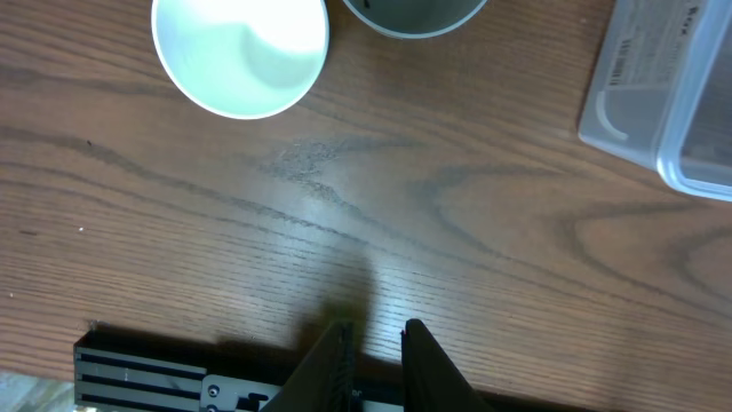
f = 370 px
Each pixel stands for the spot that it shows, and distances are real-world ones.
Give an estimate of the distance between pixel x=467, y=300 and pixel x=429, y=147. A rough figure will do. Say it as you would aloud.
thirteen centimetres
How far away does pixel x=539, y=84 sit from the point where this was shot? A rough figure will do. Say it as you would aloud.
twenty-five centimetres
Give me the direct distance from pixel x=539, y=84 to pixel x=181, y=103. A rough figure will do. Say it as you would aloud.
twenty-four centimetres
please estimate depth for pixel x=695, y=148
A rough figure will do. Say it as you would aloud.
twenty-six centimetres
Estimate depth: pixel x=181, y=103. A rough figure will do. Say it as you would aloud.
twenty-five centimetres
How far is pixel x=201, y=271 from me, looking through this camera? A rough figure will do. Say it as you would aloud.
twenty-nine centimetres
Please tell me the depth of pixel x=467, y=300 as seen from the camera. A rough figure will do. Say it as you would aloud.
thirty centimetres
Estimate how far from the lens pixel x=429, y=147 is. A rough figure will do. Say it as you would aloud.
twenty-six centimetres
